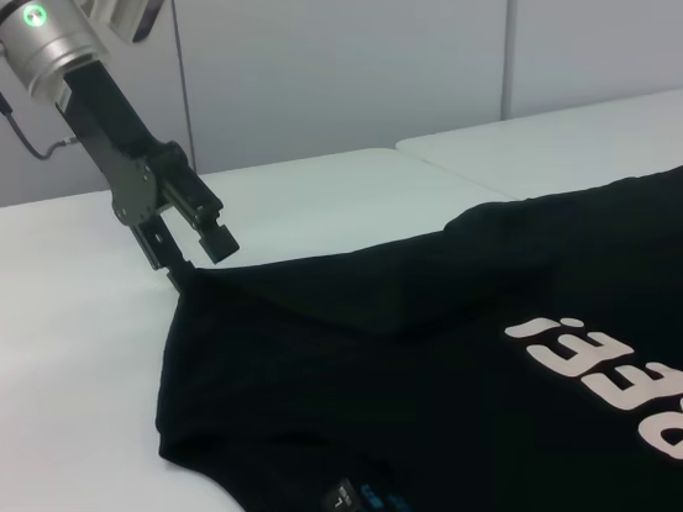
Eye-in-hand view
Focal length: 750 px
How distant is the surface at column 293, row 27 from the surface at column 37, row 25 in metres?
~0.467 m
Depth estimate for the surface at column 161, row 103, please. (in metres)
~0.857 m
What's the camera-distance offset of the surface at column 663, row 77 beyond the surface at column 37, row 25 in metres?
~0.626 m
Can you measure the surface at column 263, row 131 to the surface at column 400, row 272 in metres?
~0.430 m
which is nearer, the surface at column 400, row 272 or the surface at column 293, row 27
The surface at column 400, row 272
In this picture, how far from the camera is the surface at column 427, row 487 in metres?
~0.325 m
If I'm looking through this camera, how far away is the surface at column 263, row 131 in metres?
~0.903 m
